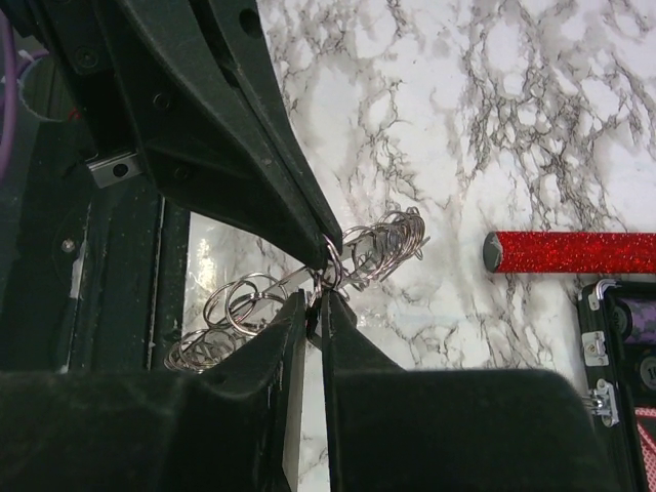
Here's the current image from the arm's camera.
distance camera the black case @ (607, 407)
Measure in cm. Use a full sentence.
The black case appears at a camera distance of 3.2 cm.
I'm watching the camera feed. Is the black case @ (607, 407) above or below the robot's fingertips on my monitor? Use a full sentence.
The black case @ (607, 407) appears below the robot's fingertips in the picture.
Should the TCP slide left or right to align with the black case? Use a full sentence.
In the photo, the black case is found to the right of the gripper.
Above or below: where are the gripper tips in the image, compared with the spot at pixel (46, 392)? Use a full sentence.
In the image, the gripper tips are above the spot at pixel (46, 392).
